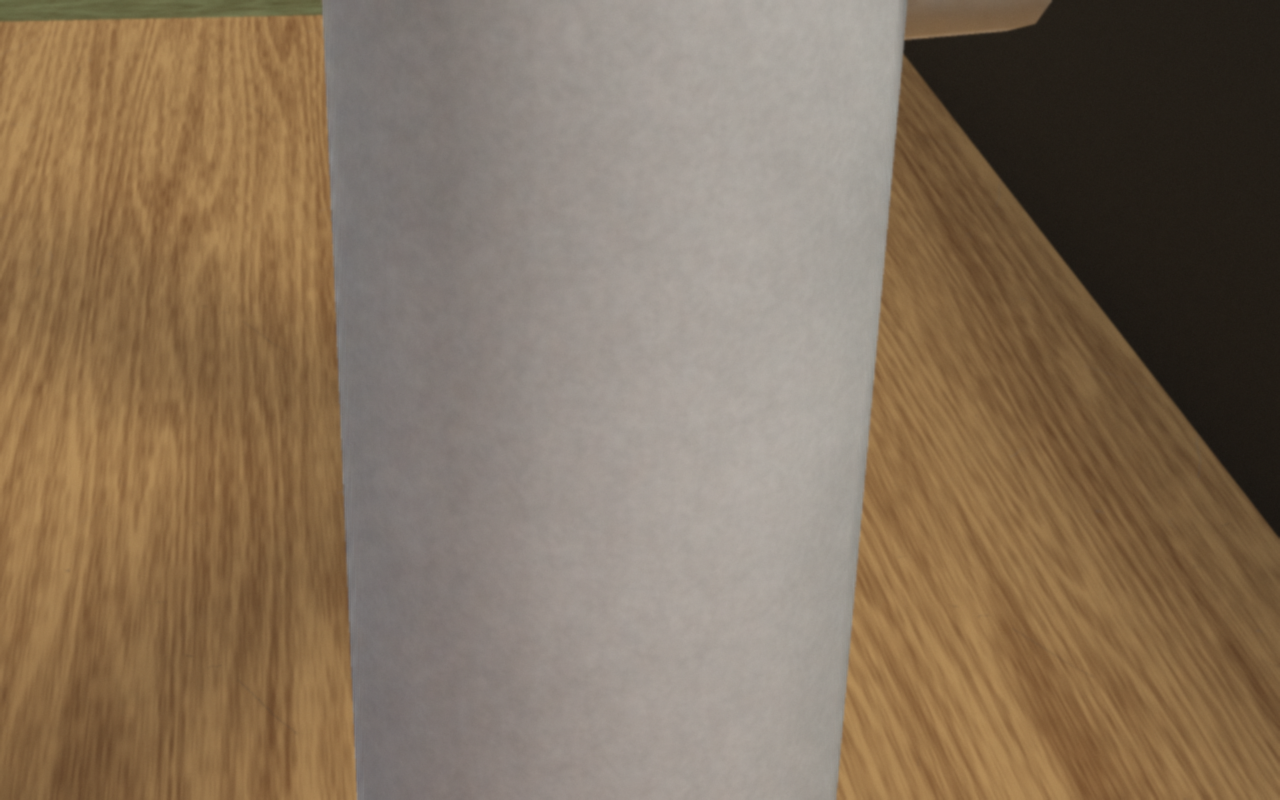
Query: Length of the straight line joining the point at (51, 154) and the point at (898, 416) (cm)? Return JSON.
Result: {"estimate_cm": 44.6}
Query: i need the depth for the point at (679, 472)
I need it in cm. Return JSON.
Result: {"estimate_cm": 17.8}
Query: If I'm looking through this camera, how far away is the point at (51, 154) (cm)? Return JSON.
Result: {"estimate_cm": 101.6}
Query: Can you tell how far the point at (794, 353) is from the camera (cm)? Return JSON.
Result: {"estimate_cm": 17.7}
Query: Depth reading at the point at (466, 429) (cm)? Return JSON.
Result: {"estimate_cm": 17.9}
Query: The point at (665, 594) — depth (cm)? Return JSON.
Result: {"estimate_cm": 18.3}
